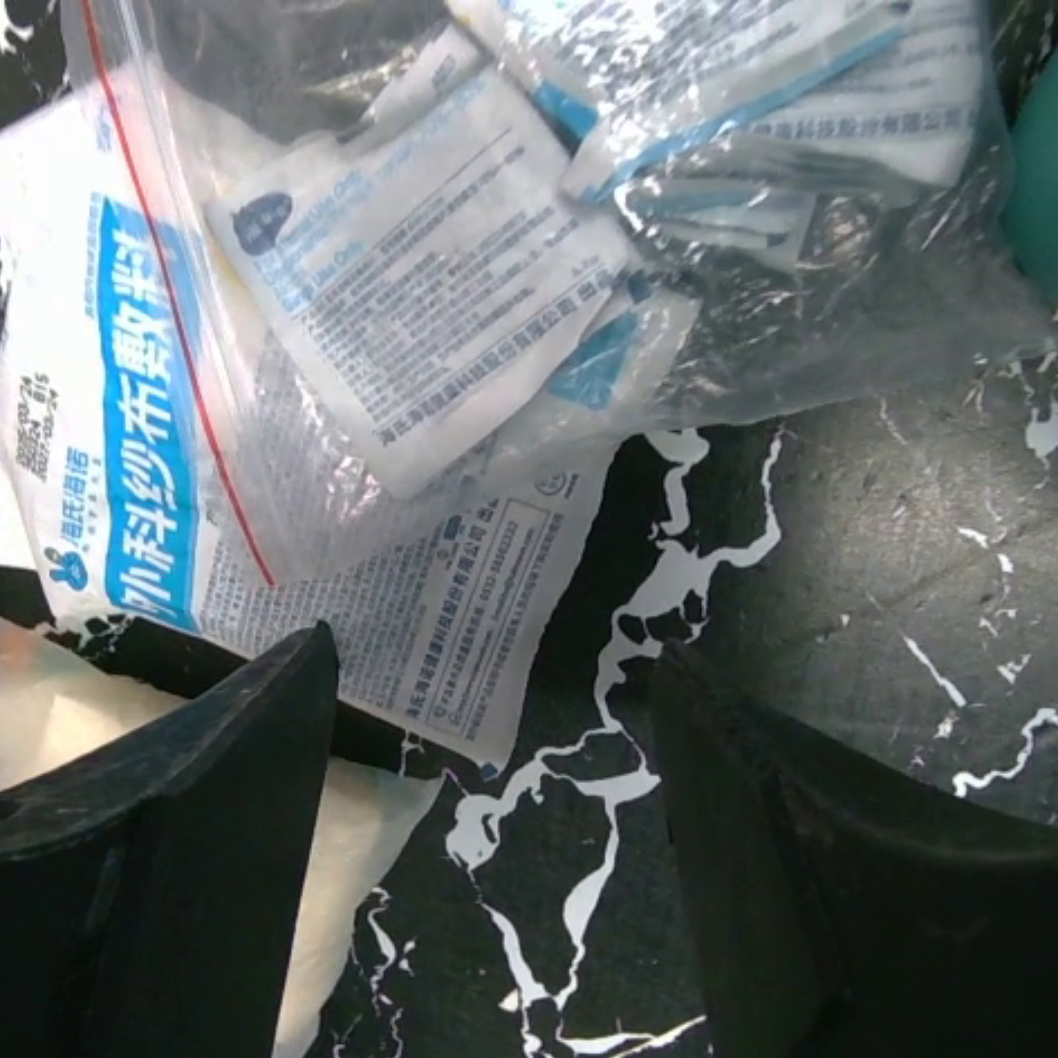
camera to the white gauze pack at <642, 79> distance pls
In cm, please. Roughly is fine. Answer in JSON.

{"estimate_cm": 11}

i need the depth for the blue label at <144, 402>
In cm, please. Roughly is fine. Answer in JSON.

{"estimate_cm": 14}

